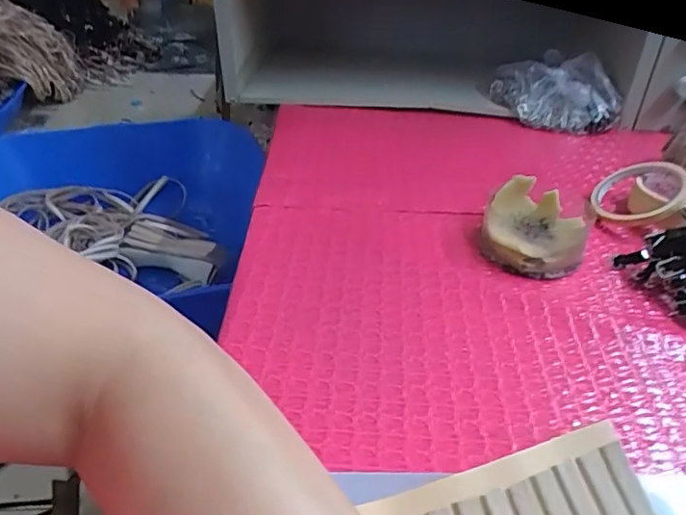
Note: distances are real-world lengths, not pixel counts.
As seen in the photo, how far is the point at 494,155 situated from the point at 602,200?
18.1 cm

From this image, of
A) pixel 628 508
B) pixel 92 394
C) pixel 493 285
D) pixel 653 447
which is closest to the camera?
pixel 92 394

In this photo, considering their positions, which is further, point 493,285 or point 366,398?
point 493,285

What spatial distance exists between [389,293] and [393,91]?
715mm

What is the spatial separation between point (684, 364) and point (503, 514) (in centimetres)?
24.4

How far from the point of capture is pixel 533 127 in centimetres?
78.7

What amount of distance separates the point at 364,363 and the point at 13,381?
253 mm

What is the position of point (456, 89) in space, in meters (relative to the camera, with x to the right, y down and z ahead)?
(0.236, -0.350, 1.140)

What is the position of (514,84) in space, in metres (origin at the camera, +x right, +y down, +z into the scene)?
(0.251, -0.254, 0.803)

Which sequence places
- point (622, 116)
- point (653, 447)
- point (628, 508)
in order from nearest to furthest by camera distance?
point (628, 508)
point (653, 447)
point (622, 116)

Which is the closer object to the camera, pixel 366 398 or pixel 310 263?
pixel 366 398

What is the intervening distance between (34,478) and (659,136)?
49.27 inches

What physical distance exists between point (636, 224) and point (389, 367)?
0.314m

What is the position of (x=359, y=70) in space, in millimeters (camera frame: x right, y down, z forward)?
(29, -334, 983)

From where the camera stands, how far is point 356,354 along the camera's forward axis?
0.400 meters

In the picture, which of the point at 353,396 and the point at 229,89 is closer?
the point at 353,396

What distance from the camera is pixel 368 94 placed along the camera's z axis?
1.079 metres

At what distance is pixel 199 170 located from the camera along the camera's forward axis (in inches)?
46.70

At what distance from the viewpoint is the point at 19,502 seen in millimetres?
1071

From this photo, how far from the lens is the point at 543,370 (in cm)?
39.2

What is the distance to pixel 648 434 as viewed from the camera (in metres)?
0.354

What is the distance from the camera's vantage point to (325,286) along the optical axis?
1.526ft

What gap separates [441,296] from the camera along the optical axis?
45.9 cm
